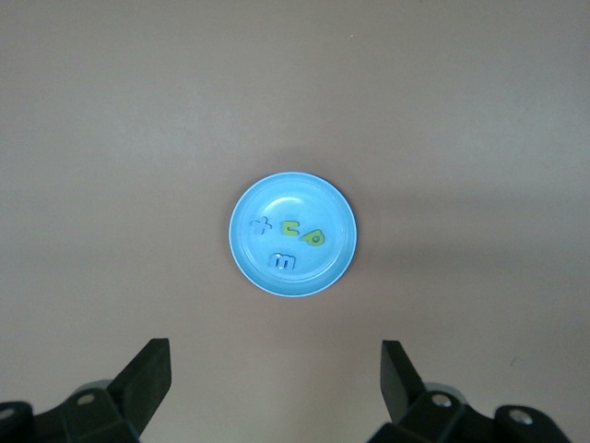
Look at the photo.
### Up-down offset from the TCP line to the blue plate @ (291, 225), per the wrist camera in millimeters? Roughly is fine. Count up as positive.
26

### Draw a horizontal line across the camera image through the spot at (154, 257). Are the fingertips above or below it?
below

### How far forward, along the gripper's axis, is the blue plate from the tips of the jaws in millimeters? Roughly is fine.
416

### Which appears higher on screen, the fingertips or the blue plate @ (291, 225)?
the blue plate @ (291, 225)

